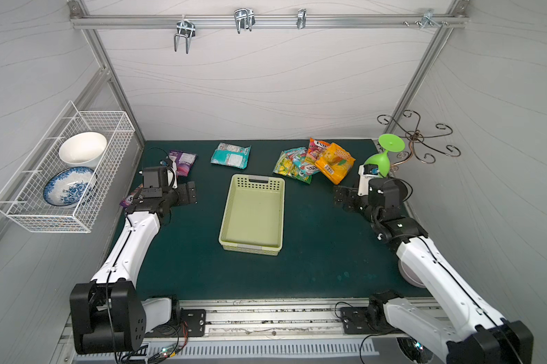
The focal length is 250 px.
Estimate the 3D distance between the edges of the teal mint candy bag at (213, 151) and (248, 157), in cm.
17.1
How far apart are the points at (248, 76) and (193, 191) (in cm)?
50.2
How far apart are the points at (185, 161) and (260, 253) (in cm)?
52.1
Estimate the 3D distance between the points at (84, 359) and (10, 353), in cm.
18.2
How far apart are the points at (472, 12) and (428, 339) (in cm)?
93.5
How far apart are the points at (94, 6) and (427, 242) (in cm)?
114.6
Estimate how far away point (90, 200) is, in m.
0.604
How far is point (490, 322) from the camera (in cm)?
40.8
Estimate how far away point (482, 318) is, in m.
0.412
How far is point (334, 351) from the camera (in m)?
0.712
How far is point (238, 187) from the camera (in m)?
1.052
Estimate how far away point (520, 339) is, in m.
0.388
